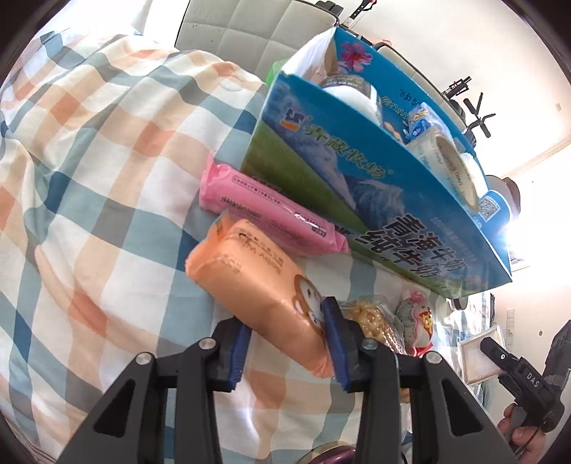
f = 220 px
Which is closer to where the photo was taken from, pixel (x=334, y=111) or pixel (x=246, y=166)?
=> pixel (x=334, y=111)
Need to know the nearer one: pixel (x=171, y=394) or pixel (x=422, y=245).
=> pixel (x=171, y=394)
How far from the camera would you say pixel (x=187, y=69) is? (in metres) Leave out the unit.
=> 0.163
